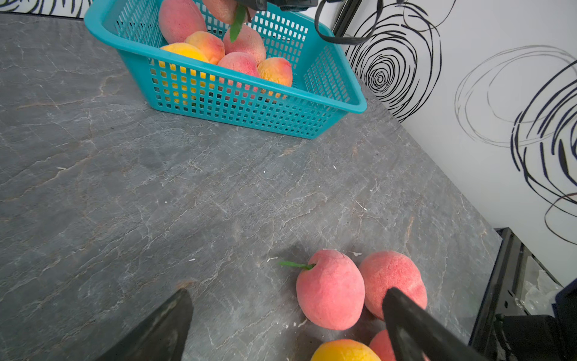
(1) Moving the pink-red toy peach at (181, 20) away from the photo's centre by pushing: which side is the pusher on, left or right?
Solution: right
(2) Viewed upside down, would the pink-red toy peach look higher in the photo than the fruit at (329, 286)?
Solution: no
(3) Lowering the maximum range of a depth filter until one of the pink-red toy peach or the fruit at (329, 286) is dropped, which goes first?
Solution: the pink-red toy peach
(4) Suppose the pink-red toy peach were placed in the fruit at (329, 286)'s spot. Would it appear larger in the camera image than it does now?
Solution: yes
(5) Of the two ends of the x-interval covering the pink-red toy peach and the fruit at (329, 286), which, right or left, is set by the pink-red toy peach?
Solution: left
